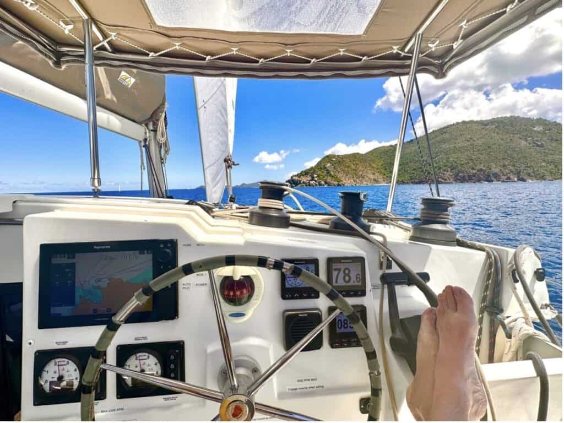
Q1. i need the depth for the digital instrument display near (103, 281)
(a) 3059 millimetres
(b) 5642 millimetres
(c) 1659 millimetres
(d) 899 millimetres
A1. (d)

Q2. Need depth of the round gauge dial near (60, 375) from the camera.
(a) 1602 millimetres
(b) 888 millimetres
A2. (b)

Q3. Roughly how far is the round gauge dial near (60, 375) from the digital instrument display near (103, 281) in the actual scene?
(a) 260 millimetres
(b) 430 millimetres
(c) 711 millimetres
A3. (a)

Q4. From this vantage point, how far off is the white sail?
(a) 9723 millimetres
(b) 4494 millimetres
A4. (b)

